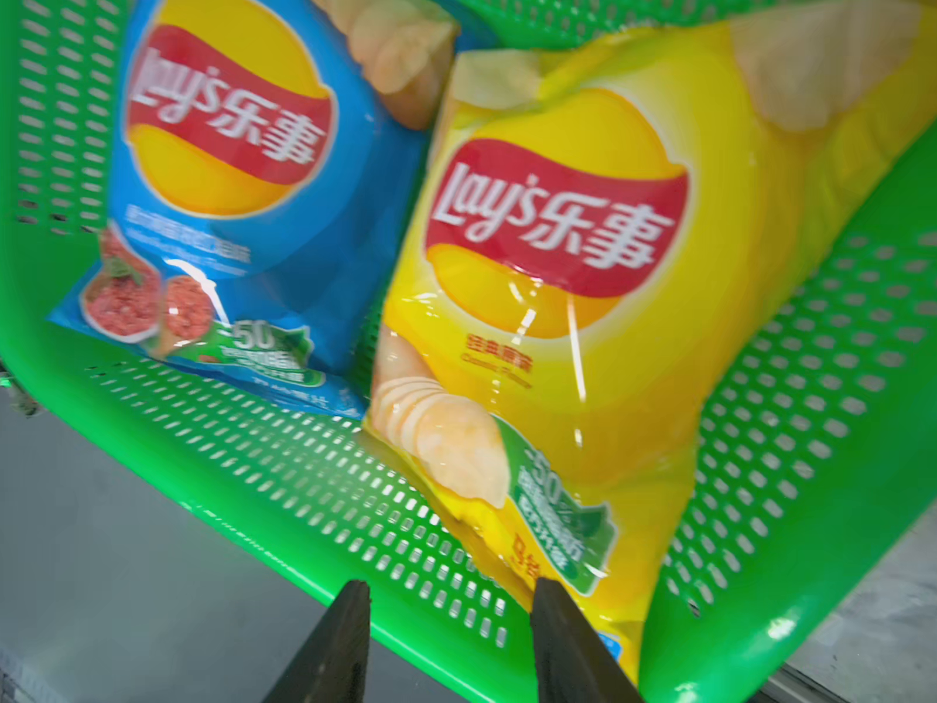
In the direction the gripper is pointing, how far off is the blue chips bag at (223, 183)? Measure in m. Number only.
0.101
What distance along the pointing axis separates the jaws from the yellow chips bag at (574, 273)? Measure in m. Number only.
0.058
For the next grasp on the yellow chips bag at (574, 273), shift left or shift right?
right
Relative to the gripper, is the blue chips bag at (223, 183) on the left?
yep
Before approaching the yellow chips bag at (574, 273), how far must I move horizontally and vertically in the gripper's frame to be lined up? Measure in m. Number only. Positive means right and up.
0.036, 0.058
